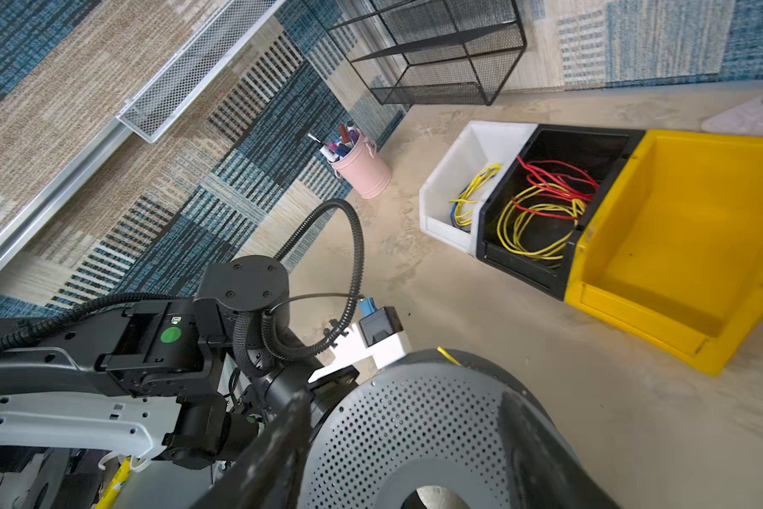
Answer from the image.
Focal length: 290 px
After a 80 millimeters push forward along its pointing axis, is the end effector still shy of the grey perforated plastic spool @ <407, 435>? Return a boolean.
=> False
